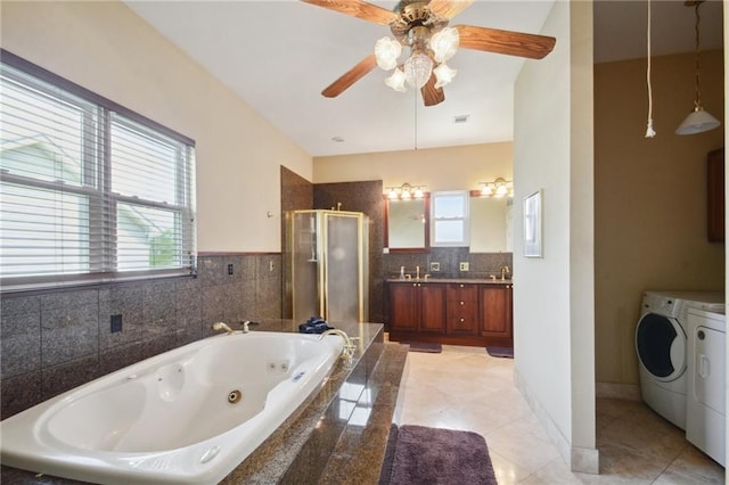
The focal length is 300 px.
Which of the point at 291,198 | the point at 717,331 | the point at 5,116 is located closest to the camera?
the point at 5,116

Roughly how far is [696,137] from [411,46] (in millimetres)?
2560

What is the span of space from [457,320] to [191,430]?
3137 mm

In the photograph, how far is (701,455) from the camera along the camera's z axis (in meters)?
1.78

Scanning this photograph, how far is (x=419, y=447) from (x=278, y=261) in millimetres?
2468

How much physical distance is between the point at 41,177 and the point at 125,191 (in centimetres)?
42

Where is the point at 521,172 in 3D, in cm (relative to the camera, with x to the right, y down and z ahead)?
(134, -60, 254)

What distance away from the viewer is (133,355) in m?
1.78

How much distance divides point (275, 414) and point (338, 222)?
3.13 m

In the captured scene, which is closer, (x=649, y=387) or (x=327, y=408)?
(x=327, y=408)

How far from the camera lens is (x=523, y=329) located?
251cm

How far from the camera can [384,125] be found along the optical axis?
11.7 feet

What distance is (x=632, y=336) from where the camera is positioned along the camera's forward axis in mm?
2447

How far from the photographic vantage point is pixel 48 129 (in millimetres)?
1432

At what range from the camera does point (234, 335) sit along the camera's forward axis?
7.27 ft

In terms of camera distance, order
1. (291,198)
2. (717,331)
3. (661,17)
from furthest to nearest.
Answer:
1. (291,198)
2. (661,17)
3. (717,331)

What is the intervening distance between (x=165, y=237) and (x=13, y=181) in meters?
0.82

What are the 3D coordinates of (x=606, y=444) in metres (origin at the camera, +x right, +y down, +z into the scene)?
(1.56, 1.31, 1.91)

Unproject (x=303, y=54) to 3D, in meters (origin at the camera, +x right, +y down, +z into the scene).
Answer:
(-0.46, -1.43, 2.24)

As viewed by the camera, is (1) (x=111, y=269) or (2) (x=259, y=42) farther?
(2) (x=259, y=42)

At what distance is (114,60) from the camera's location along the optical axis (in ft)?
5.63

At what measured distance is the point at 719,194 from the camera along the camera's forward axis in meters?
2.22

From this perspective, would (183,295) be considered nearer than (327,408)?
No
